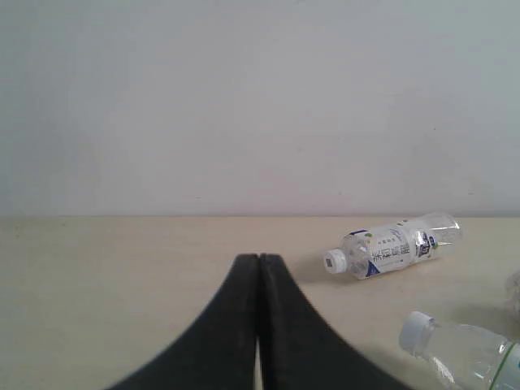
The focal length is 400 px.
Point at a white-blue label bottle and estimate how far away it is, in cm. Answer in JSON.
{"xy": [395, 244], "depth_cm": 52.9}
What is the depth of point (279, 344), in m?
0.072
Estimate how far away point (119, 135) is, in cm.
63.9
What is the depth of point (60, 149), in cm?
63.9
